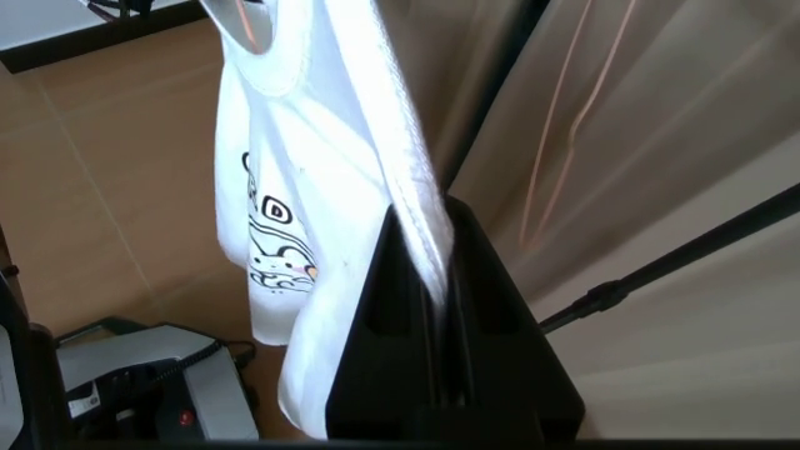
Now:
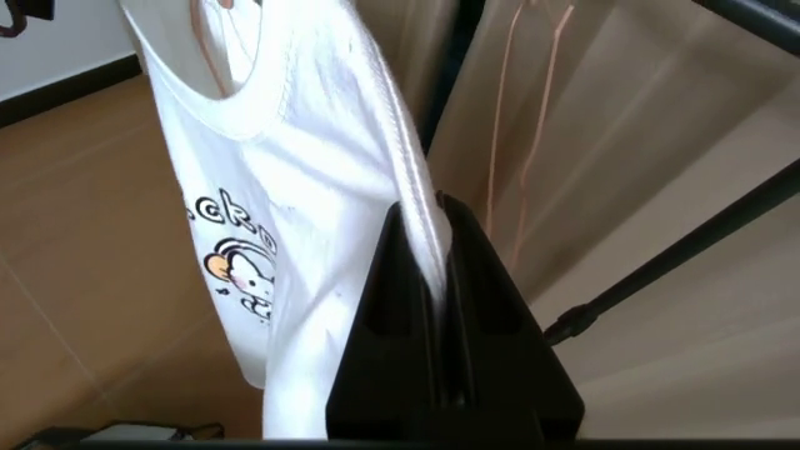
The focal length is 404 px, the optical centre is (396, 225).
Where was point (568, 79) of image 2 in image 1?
[640, 57]
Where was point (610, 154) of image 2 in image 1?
[670, 141]
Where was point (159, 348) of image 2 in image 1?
[207, 269]
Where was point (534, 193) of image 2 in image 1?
[584, 173]
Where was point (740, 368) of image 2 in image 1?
[768, 381]
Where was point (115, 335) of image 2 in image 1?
[171, 251]
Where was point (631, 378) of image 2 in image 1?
[651, 375]
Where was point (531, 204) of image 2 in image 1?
[580, 185]
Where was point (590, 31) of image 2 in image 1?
[673, 8]
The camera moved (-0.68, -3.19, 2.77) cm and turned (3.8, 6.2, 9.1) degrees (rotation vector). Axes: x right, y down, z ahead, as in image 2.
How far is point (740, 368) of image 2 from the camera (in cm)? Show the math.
Same point in image 1: (768, 381)
Lens distortion: too large to triangulate
Estimated depth ~ 61.3 cm
